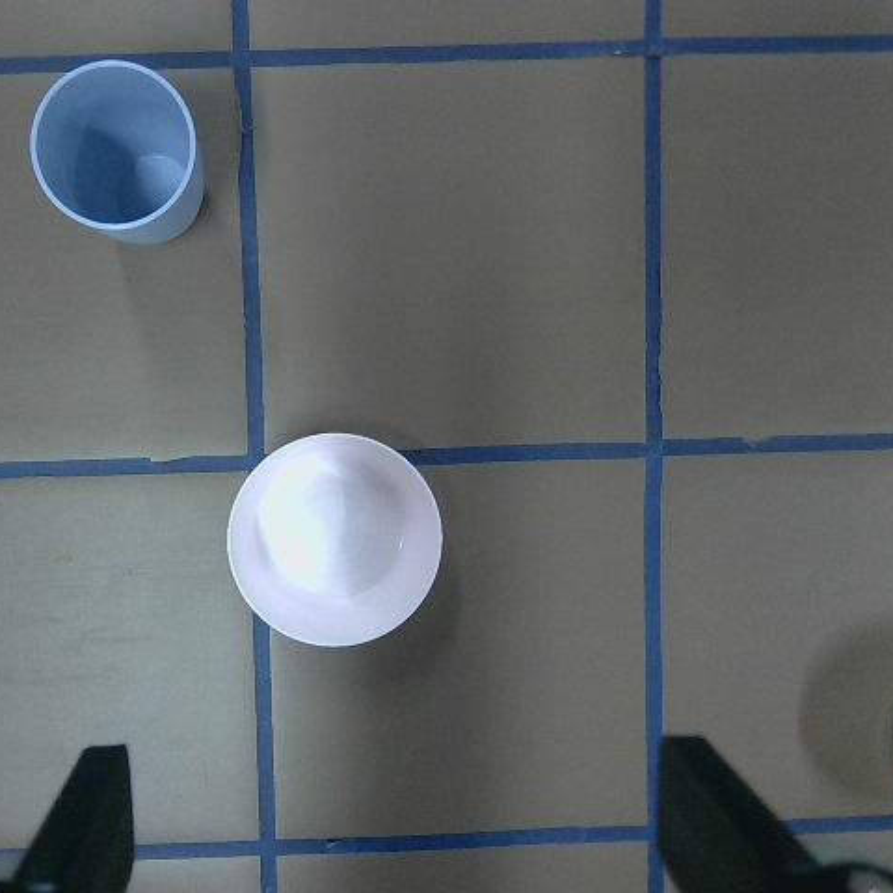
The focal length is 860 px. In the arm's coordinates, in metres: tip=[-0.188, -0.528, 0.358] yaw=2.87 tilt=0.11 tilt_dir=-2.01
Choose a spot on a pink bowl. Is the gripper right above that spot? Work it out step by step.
Pink bowl: at (335, 540)
Going straight down, the gripper lands at: (337, 543)
Offset right in the image ≈ -0.001 m
Offset up in the image ≈ 0.002 m
Image right, in the arm's axes = (cos(yaw), sin(yaw)) = (cos(2.87), sin(2.87)) = (-0.963, 0.268)
Image up, in the arm's axes = (-sin(yaw), cos(yaw)) = (-0.268, -0.963)
Move = offset right × image right + offset up × image up = -0.001 × (-0.963, 0.268) + 0.002 × (-0.268, -0.963) = (0.000, -0.002) m
Target = tip + move = (-0.188, -0.528) + (0.000, -0.002) = (-0.188, -0.530) m
Length of the move = √(0.000² + (-0.002)²) = 0.002 m
Lined up (within 0.02 m)? 0.002 < 0.02, so yes
